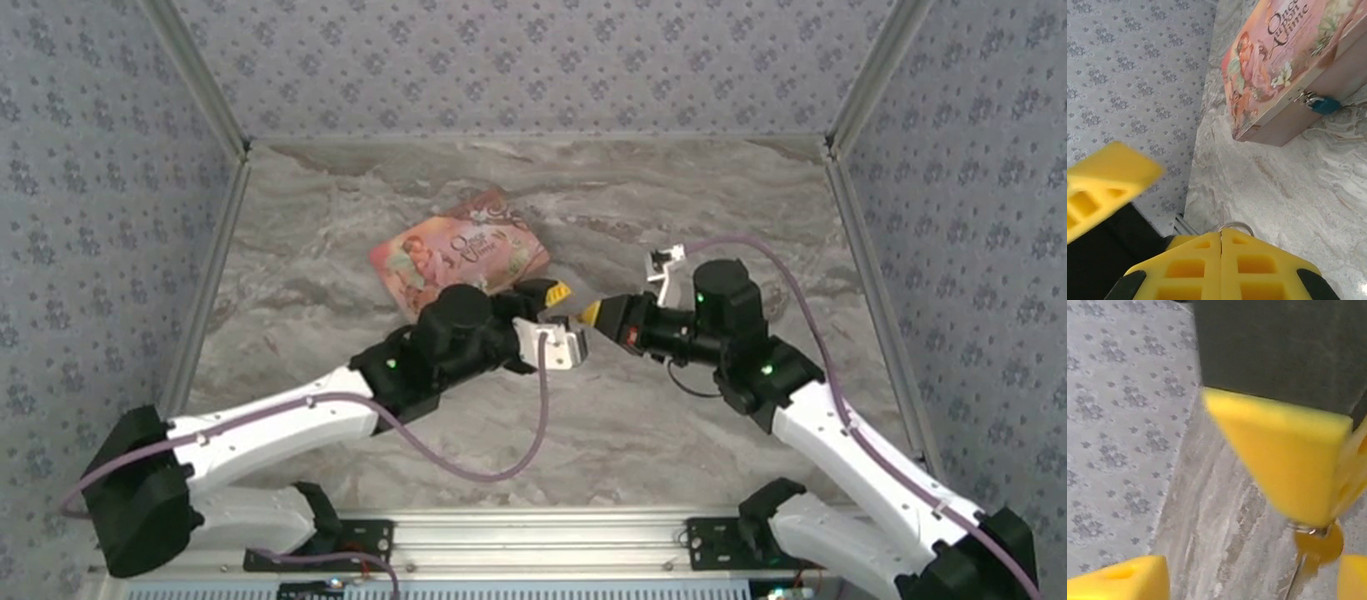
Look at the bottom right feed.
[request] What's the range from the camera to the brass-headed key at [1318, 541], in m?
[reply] 0.105 m.
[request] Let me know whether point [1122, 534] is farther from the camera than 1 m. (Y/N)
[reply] N.
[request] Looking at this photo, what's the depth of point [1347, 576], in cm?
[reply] 8.5 cm.
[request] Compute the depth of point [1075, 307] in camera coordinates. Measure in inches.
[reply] 26.2 in.
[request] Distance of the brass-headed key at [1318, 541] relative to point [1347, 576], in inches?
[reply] 0.8 in.
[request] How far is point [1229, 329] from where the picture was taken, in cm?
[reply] 7.5 cm.
